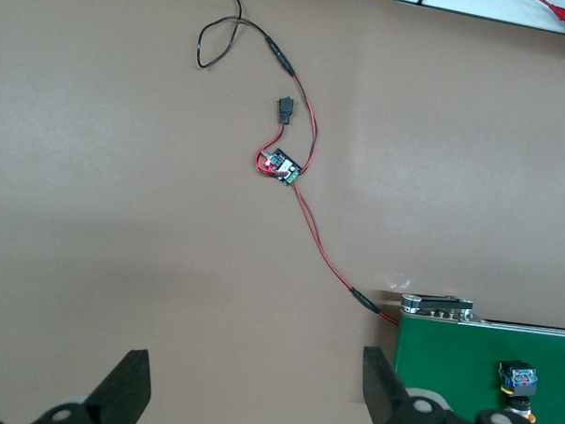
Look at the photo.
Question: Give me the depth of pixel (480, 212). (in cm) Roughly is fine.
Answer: 58

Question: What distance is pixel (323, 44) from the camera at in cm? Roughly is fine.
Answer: 54

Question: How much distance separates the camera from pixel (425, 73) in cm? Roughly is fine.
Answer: 56

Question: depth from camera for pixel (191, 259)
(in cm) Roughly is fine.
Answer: 55

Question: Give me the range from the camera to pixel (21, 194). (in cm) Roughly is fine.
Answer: 52

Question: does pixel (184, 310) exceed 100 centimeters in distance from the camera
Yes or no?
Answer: No

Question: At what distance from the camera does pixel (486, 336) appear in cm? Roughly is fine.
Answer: 52

